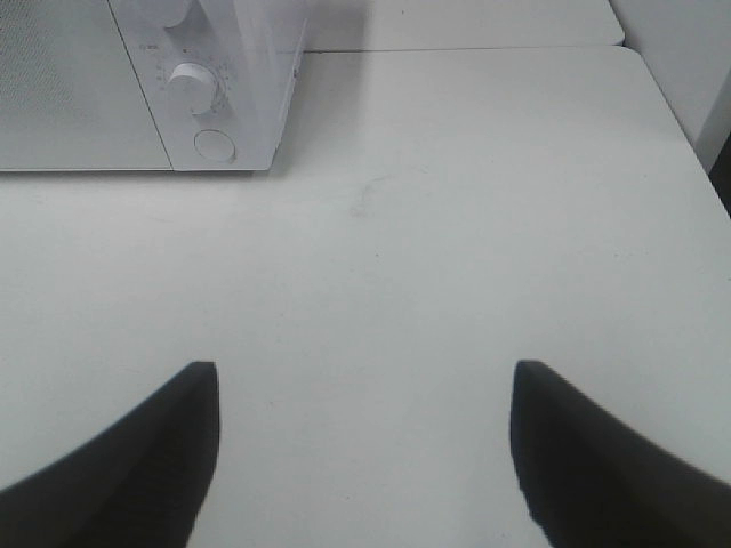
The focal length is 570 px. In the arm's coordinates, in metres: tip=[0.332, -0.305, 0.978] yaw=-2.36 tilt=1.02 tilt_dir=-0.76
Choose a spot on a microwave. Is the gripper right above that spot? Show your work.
Microwave: at (114, 91)
Going straight down, the gripper lands: below the picture
Offset right in the picture: about -0.210 m
Offset up in the picture: about 0.351 m
Picture right, in the arm's axes = (cos(yaw), sin(yaw)) = (cos(-2.36), sin(-2.36)) = (-0.710, -0.704)
Picture up, in the arm's axes = (-sin(yaw), cos(yaw)) = (0.704, -0.710)
Move = offset right * picture right + offset up * picture up = -0.210 * (-0.710, -0.704) + 0.351 * (0.704, -0.710) = (0.396, -0.101) m
Goal = tip + move = (0.332, -0.305) + (0.396, -0.101) = (0.728, -0.406) m
Distance to move = sqrt(0.396^2 + (-0.101)^2) = 0.409 m
Lined up (within 0.02 m)? 0.409 >= 0.02, so no
